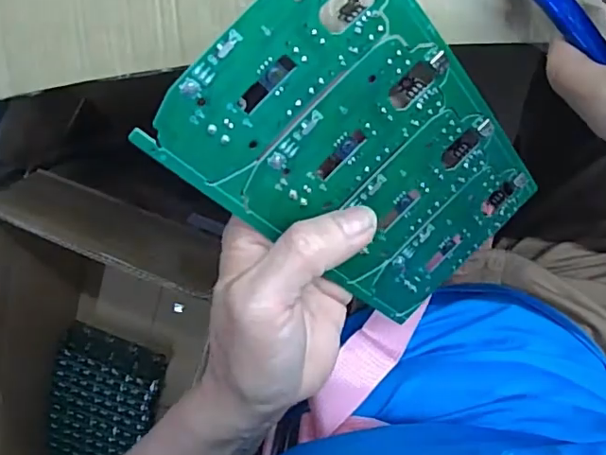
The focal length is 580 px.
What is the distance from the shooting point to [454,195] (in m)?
0.277

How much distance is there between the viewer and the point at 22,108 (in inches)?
25.51

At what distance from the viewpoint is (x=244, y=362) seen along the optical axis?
9.00 inches

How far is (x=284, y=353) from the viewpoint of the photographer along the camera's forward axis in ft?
0.756

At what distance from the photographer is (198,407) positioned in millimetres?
260

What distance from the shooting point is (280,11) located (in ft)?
0.623
